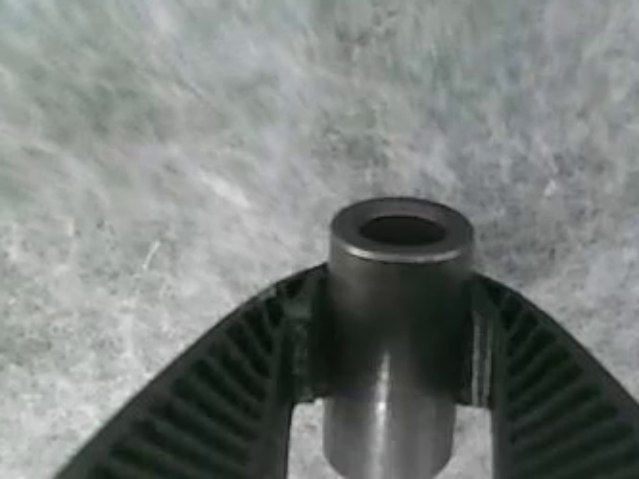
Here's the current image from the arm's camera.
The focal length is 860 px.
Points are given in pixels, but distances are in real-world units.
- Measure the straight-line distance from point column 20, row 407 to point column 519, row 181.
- Around 93 mm
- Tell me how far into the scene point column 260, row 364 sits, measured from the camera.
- Around 110 mm
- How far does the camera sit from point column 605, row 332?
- Around 133 mm
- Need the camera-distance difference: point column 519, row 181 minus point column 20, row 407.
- Around -32 mm
